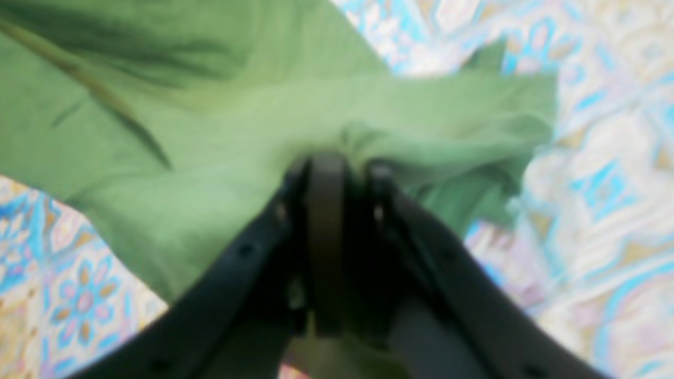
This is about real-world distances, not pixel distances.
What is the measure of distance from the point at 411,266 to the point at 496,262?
17.3 cm

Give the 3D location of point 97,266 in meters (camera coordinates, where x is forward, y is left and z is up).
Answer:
(0.336, 0.188, -0.061)

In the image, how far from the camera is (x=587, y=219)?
8.96 inches

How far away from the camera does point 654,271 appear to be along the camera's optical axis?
0.209 metres

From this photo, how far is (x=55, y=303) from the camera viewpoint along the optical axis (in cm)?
33.7

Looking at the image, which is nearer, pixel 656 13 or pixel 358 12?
pixel 656 13

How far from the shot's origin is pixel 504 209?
24.4 cm

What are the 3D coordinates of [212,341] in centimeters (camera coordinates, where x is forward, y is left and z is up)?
(6.1, 1.8, -2.2)

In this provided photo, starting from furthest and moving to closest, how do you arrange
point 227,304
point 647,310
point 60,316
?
point 60,316, point 647,310, point 227,304

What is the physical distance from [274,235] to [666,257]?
217 mm

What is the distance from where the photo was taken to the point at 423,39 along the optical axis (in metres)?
0.304

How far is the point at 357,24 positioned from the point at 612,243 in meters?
0.227

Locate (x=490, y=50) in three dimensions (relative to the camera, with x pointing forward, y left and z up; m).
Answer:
(0.282, -0.100, 0.090)

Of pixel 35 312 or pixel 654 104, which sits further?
pixel 35 312

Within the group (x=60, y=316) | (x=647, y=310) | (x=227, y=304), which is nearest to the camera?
(x=227, y=304)

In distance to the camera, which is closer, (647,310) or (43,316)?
(647,310)

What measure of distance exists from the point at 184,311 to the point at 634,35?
11.53 inches

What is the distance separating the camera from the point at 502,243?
23.8 centimetres

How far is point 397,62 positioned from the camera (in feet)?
0.999

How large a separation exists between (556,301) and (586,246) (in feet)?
0.110

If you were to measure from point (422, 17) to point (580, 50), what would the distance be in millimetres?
107

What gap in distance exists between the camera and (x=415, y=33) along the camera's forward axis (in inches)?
12.10

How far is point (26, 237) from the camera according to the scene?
375 millimetres
